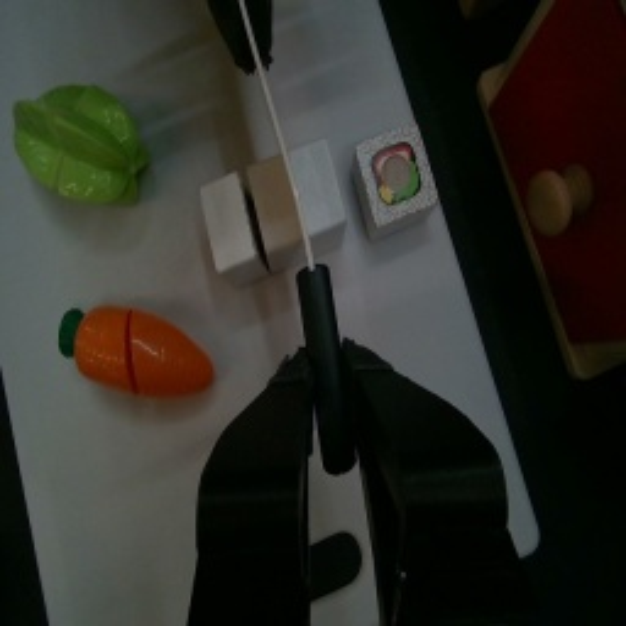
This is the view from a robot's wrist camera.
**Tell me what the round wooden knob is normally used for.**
Pulling something open

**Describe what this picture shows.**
A black gripper holds a thin stick-like tool with a dark handle over a white board with a toy carrot, a green leafy-looking toy and several small blocks, beside a red panel with a wooden knob.

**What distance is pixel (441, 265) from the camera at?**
~10.5 in

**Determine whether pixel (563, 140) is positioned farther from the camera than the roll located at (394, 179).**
no

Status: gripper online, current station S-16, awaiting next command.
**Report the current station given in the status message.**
S-16

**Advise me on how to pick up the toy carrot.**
Grip it gently around both sides of the seam so the two halves stay together.

